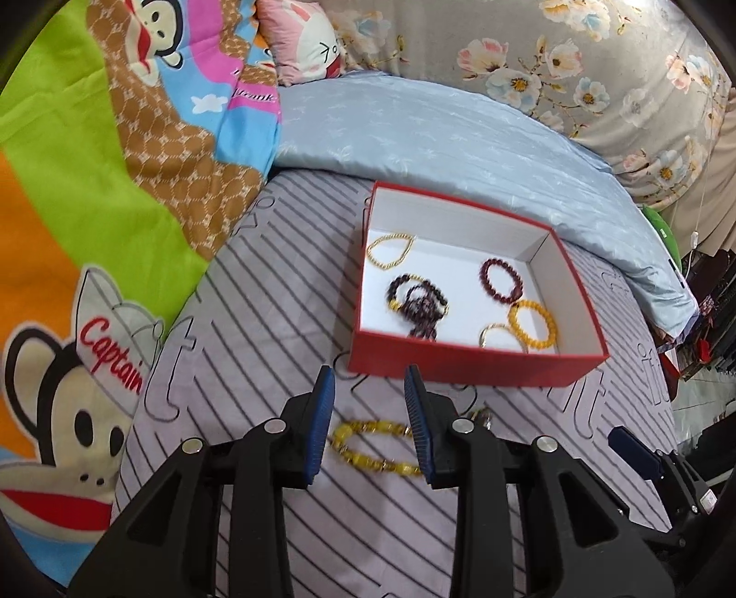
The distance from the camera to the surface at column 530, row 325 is 27.0 centimeters.
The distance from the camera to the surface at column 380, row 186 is 27.8 centimeters.
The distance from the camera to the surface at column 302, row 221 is 31.2 centimeters.
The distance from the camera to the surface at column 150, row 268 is 18.9 centimeters.
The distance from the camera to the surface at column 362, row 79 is 73.9 centimeters.
